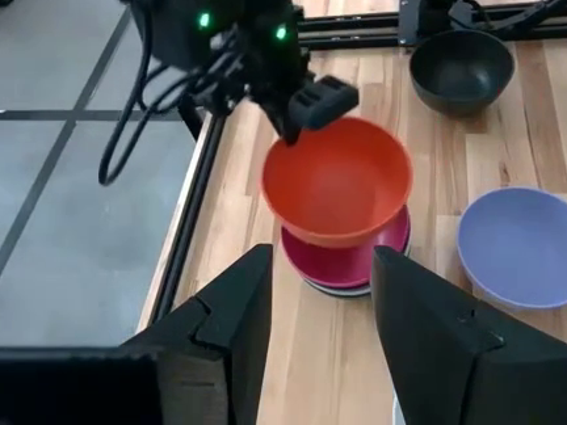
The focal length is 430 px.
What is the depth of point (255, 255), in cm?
10.0
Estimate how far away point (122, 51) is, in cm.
250.3
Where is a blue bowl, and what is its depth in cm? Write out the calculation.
Position in the image: (528, 247)
Endpoints: (528, 188), (528, 307)
Size in pixels = 307 - 188 = 119 px
Actual size ≈ 14.3 cm
Distance from the camera = focal length · actual size / size in pixels = 430 · 14.3 / 119 = 51.7 cm
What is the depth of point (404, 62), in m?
0.77
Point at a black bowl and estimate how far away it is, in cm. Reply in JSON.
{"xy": [461, 62], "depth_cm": 69.4}
